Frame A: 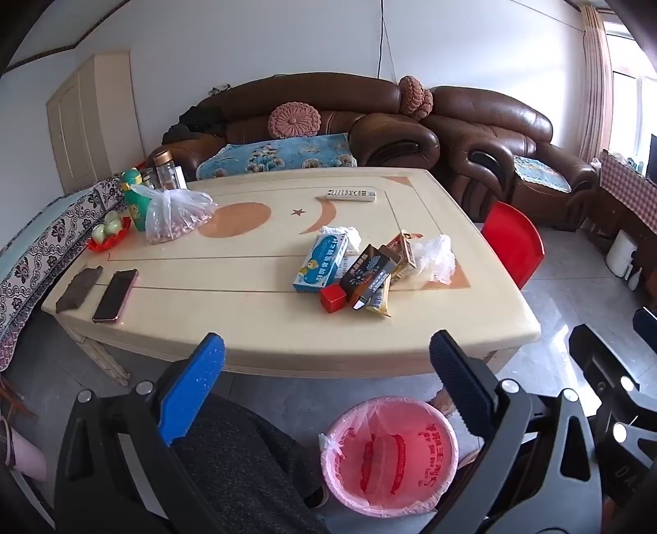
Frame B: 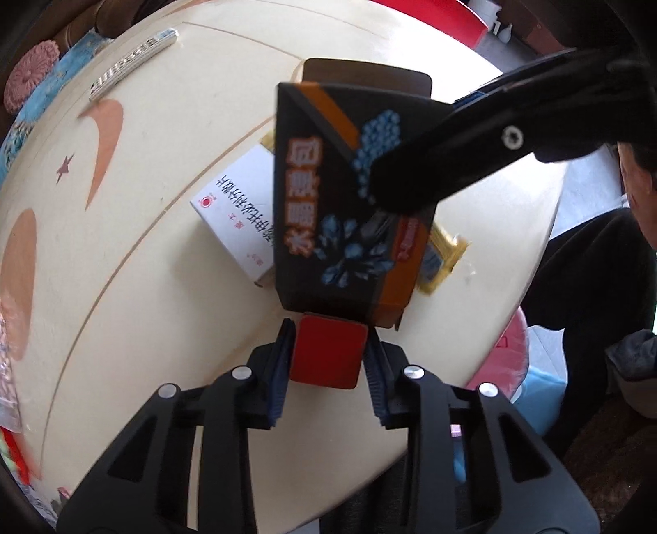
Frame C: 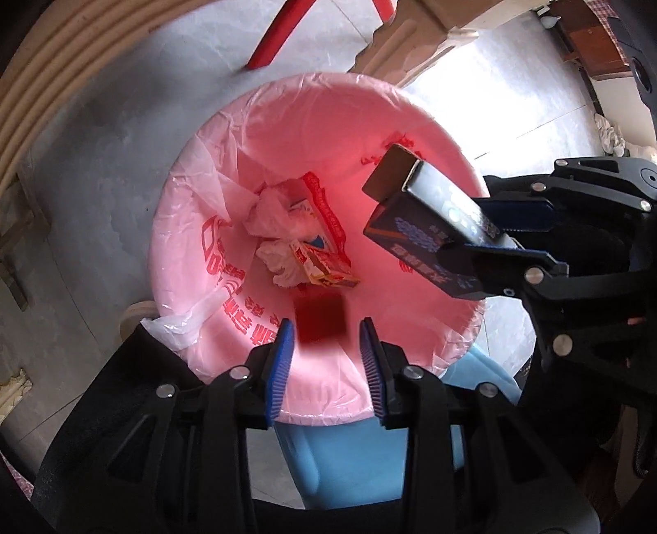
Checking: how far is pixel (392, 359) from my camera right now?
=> about 8.7 cm
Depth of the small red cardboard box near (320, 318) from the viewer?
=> about 32.0 cm
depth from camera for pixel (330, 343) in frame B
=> about 9.8 cm
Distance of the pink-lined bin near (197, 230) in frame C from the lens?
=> about 16.6 cm
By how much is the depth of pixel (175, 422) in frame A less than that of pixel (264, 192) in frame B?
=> 6.0 cm
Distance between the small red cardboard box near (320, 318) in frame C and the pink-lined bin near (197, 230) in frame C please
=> about 20.0 cm
